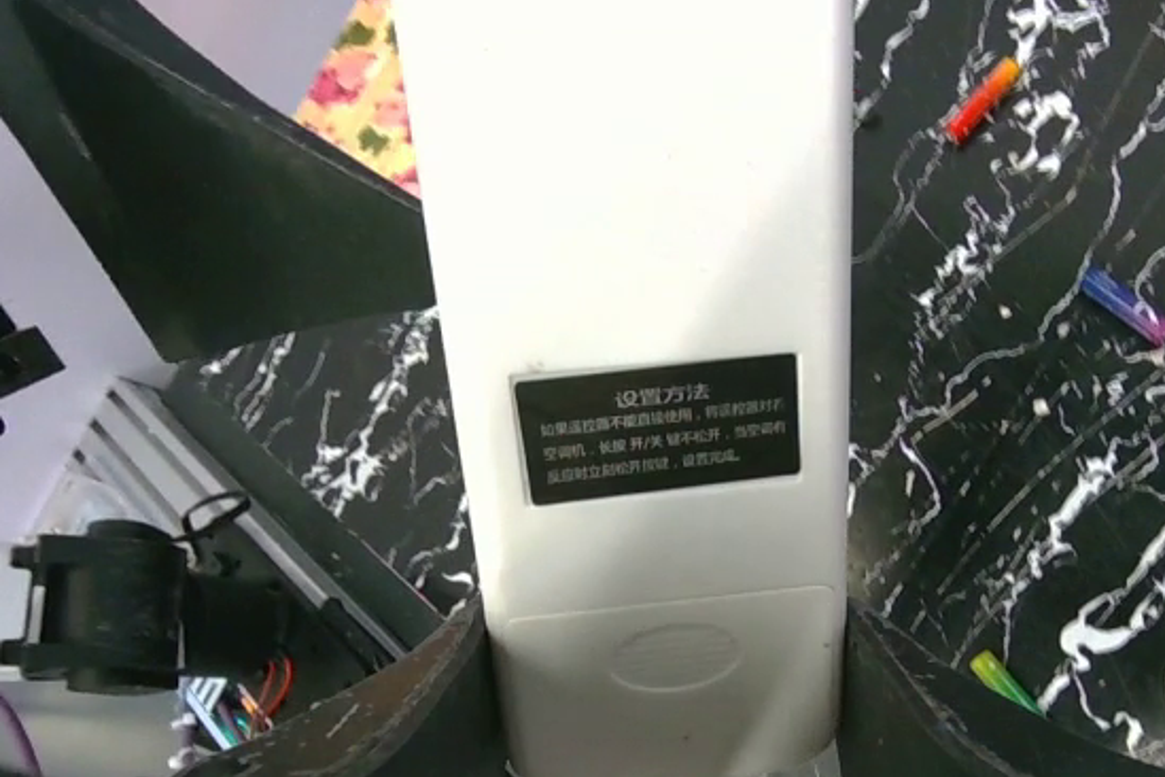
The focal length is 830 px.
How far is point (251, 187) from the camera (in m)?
0.134
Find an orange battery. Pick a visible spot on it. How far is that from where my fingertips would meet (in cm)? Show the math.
Where the fingertips would meet: pixel (677, 618), depth ≈ 14.9 cm
Orange battery: pixel (972, 109), depth ≈ 39.7 cm
Ahead = object depth - fingertip depth = 39.7 - 14.9 = 24.8 cm
Right of the fingertips ≈ 13.9 cm
Down from the fingertips ≈ -21.2 cm
Total distance = √(ahead² + right² + down²) = √(24.8² + 13.9² + (-21.2)²) = 35.5 cm
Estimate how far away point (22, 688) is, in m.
0.654
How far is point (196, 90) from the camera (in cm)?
12.9
